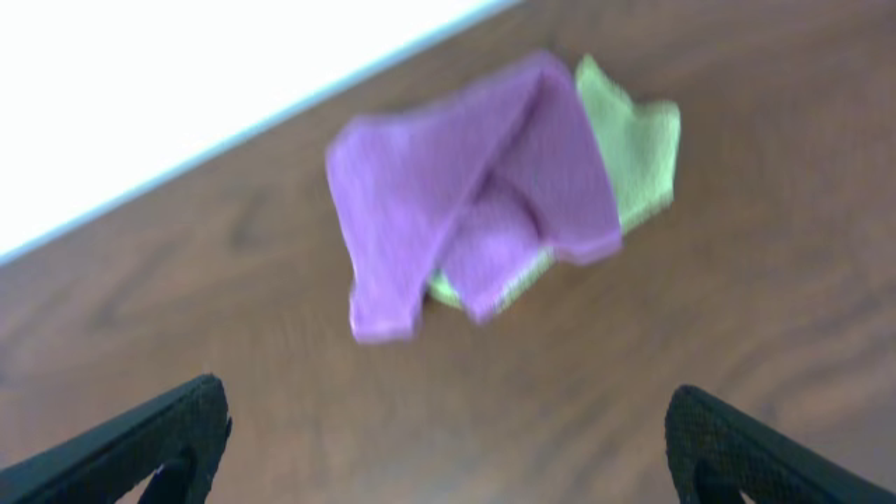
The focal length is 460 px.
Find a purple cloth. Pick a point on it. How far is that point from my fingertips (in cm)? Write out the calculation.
Where the fingertips would meet: at (442, 416), depth ≈ 9.5 cm
Purple cloth: at (471, 184), depth ≈ 26.2 cm
Forward = object depth - fingertip depth = 26.2 - 9.5 = 16.7 cm
Right of the fingertips ≈ 1.6 cm
Down from the fingertips ≈ -7.3 cm
Distance = sqrt(forward^2 + right^2 + down^2) = sqrt(16.7^2 + 1.6^2 + (-7.3)^2) = 18.3 cm
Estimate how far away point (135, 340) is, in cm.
35.6
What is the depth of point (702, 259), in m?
0.273
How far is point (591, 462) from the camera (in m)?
0.257
